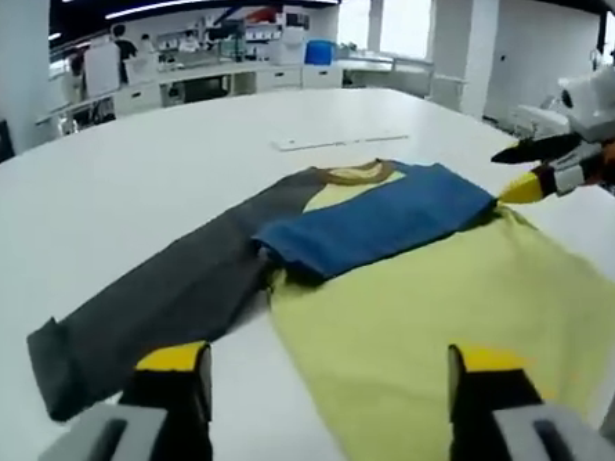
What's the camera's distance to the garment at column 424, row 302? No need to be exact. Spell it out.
twenty-three centimetres
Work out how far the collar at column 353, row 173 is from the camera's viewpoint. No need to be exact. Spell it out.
forty-one centimetres
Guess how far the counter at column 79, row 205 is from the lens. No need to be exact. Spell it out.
thirty-seven centimetres
